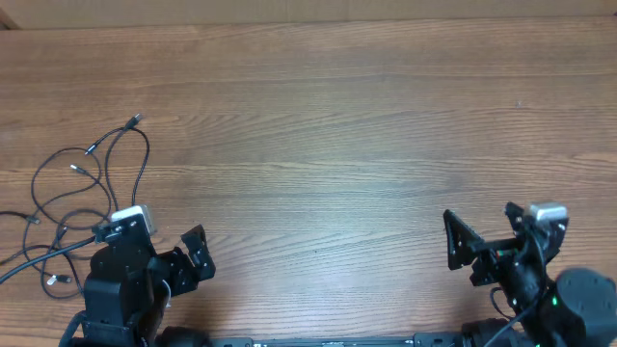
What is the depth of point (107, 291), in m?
0.415
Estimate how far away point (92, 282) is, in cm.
41.5
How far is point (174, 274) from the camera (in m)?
0.561
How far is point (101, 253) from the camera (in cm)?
44.9
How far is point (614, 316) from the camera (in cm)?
42.2
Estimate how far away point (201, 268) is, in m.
0.582
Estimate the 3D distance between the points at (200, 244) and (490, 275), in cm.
37.6
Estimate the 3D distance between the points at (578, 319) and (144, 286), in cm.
43.6
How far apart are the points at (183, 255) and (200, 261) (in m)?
0.027
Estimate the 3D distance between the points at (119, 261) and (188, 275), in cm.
13.3
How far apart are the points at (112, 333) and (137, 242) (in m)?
0.093
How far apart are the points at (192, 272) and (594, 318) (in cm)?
45.4
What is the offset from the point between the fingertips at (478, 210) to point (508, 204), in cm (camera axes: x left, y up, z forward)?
-4.6, 0.8, 0.7
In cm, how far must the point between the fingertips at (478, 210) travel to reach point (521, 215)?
5.6
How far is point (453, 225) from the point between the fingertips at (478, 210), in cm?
6.2
